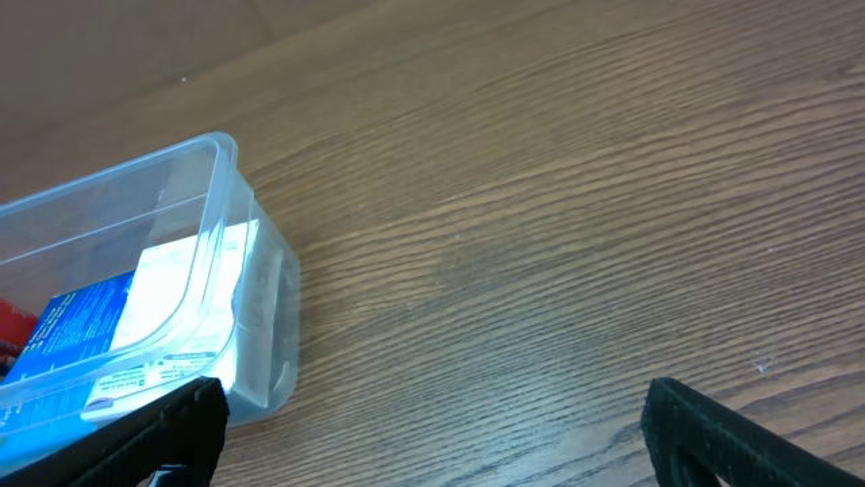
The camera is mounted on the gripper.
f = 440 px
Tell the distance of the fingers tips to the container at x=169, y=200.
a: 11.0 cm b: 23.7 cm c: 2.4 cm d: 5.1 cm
b
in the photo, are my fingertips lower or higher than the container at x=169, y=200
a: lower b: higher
a
